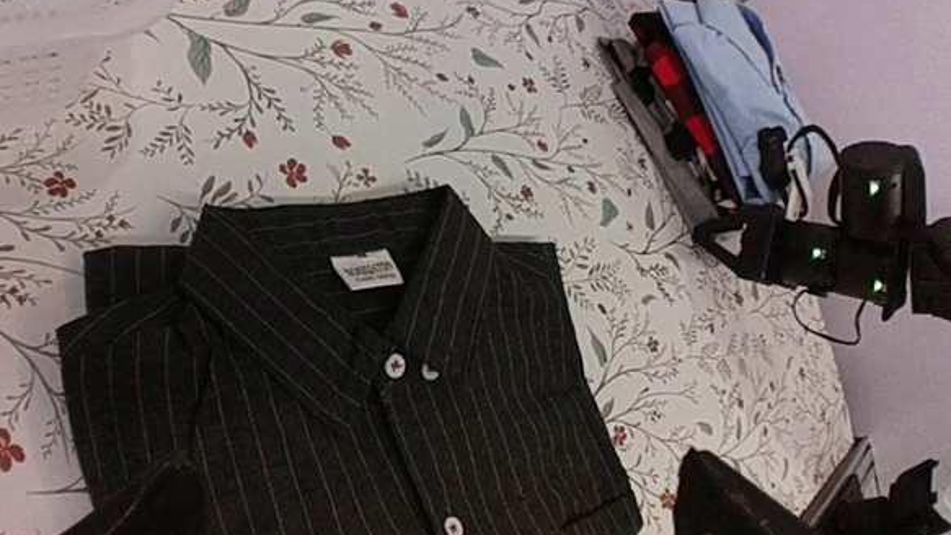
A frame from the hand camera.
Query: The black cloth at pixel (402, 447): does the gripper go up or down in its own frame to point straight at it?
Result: down
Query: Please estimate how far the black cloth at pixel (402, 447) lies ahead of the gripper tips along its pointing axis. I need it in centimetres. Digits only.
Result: 10.4
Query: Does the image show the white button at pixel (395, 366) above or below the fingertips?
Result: above
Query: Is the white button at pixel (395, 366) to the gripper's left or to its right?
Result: left
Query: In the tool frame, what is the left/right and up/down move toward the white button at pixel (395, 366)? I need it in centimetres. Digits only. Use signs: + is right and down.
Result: [-2.1, 8.6]
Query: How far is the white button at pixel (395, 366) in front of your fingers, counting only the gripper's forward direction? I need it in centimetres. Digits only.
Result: 13.1
